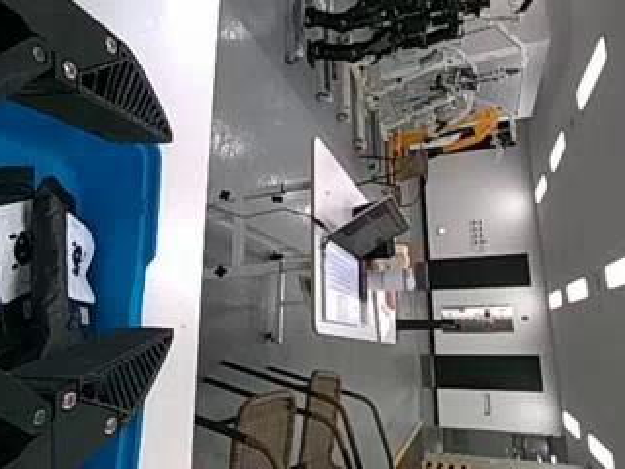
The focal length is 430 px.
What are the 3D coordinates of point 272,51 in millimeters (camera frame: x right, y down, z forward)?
(-269, -1226, 2834)

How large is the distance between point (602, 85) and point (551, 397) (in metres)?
5.818

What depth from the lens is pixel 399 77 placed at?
5.186 meters

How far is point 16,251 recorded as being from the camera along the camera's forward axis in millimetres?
296

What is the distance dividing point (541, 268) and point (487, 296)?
1108mm

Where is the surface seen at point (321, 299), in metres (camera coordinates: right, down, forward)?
(0.024, 0.182, 1.184)

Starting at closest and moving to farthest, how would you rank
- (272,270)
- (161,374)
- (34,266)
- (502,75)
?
(34,266), (161,374), (272,270), (502,75)

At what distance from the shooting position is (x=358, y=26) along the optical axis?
10.185 ft

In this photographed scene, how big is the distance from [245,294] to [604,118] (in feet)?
16.061

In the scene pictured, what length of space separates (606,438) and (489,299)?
2.948 metres

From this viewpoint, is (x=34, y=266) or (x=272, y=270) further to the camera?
(x=272, y=270)

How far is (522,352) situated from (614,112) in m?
5.045

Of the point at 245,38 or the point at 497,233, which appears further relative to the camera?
the point at 497,233

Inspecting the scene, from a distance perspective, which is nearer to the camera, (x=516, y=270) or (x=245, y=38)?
(x=245, y=38)

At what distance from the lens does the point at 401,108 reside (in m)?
5.523

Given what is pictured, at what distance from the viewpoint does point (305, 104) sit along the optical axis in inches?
132.01

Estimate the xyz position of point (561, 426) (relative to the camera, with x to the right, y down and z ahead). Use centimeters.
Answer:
(466.0, 360.7, 783.6)

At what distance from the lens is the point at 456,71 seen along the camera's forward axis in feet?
13.134

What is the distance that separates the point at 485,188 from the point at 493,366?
346.2 centimetres

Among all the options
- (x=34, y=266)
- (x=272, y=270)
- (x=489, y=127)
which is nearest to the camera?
(x=34, y=266)

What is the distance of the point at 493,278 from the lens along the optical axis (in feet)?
26.577

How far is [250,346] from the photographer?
87.76 inches

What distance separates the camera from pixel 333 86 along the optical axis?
3.969 m
